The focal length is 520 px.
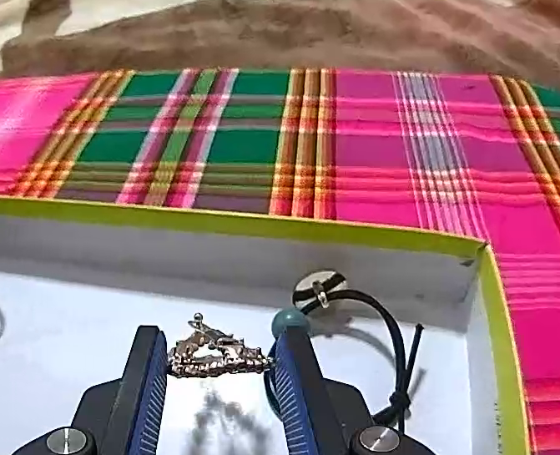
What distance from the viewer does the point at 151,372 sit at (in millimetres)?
98

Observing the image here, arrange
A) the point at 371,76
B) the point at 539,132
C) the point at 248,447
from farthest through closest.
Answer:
the point at 371,76, the point at 539,132, the point at 248,447

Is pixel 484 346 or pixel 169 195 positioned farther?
pixel 169 195

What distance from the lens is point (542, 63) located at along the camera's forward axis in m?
0.476

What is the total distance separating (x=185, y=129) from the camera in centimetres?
29.1

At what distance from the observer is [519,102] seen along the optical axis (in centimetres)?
31.1

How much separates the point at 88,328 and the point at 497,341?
146 millimetres

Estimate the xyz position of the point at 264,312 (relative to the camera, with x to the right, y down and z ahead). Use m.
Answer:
(-0.005, 0.032, 0.190)

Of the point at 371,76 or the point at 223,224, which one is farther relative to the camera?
the point at 371,76

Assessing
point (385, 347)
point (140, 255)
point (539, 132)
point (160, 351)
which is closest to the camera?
point (160, 351)

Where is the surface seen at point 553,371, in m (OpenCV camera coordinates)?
(0.104, 0.053, 0.168)

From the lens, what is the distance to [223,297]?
19.4 centimetres

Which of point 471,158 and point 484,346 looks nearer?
point 484,346

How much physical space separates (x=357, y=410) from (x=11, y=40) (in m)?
0.673

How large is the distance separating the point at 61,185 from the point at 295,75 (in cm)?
17.3

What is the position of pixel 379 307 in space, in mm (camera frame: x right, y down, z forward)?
(34, 27, 172)

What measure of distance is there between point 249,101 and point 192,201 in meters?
0.099

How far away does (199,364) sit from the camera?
144 millimetres

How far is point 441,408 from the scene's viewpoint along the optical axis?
16.0 centimetres

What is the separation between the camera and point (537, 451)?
145mm

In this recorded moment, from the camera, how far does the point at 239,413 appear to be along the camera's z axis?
159 mm

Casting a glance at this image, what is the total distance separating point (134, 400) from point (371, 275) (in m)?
0.116

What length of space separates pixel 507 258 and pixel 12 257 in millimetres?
220
